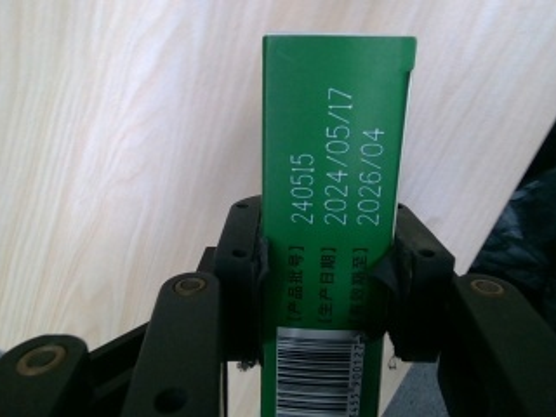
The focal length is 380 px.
green carton (x, y) = x=337, y=165
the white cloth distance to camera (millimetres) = Not found
closer one (point x=289, y=223, point x=536, y=129) = point x=289, y=223
point x=405, y=379 camera distance (millimetres) = 287
